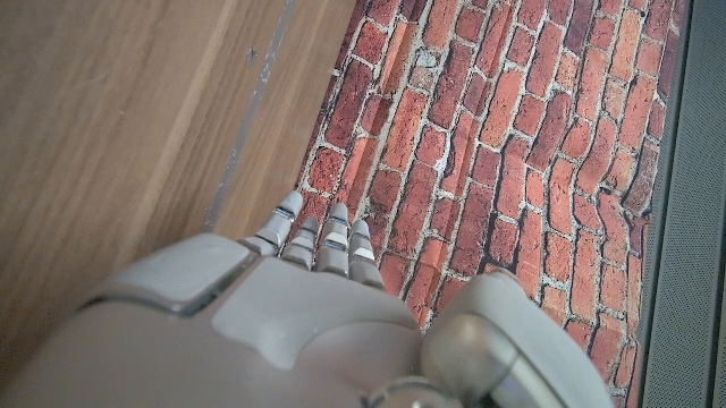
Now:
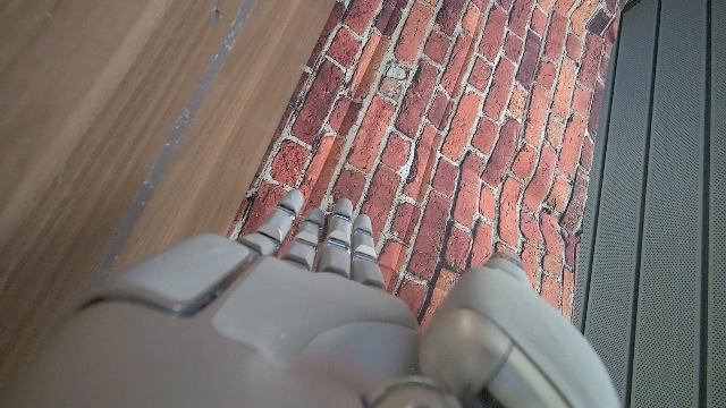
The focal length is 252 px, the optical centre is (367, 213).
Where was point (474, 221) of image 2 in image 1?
[520, 211]
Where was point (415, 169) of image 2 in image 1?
[452, 161]
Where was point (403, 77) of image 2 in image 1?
[434, 64]
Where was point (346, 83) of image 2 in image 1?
[375, 80]
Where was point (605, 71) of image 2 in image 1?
[679, 17]
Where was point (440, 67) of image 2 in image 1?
[474, 46]
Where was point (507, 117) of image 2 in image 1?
[555, 91]
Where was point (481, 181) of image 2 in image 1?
[526, 166]
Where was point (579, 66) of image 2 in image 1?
[644, 15]
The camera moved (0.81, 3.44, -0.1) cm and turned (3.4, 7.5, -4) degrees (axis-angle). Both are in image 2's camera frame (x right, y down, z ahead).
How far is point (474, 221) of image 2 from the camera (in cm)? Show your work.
In image 1: (520, 211)
Lens distortion: small
With the camera's turn undone = (520, 211) rotated by (-3.4, -7.5, 4) degrees = (478, 235)
Shift in y = 235 - 221 = 14 px
Pixels from centre = 235 - 213 = 22 px
Depth = (focal length × move down - pixels from centre × move ahead) / shift = (252 × 3.44 - 22 × (-0.1)) / 14 = (866.88 - (-2.2)) / 14 = 869.08 / 14 = 62.1 cm
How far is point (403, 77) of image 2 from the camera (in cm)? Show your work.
In image 1: (434, 64)
Lens distortion: small, but non-square pixels can throw off triangulation
Depth ≈ 62.3 cm
